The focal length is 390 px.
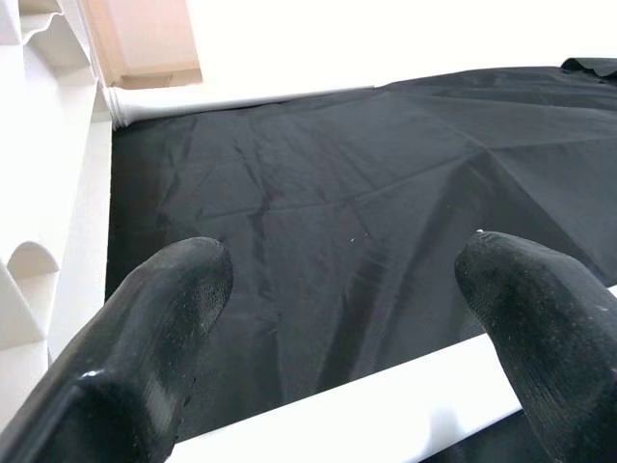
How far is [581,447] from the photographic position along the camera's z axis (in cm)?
6.2

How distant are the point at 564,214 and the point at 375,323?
178 millimetres

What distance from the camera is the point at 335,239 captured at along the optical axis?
0.270m

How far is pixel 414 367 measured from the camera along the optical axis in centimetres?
16.7

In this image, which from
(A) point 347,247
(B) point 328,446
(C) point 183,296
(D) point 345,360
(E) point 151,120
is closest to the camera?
(C) point 183,296

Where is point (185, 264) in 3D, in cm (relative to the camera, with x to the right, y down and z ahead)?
(-2.5, 0.7, 7.6)

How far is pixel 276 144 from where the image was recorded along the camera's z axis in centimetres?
40.9

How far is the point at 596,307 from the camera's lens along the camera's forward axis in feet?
0.202

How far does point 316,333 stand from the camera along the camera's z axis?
20.3cm

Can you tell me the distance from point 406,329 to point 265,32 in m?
0.468

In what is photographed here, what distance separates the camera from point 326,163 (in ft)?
1.213

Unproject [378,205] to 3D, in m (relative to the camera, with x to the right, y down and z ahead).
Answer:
(0.048, -0.020, 0.303)

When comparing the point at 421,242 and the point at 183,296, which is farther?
the point at 421,242

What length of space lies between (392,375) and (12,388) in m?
0.129

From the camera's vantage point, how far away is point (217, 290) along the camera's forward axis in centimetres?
8.8

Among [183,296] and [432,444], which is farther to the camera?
[432,444]

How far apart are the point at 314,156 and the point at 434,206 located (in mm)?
135

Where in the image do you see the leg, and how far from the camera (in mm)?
[385, 410], 150 mm
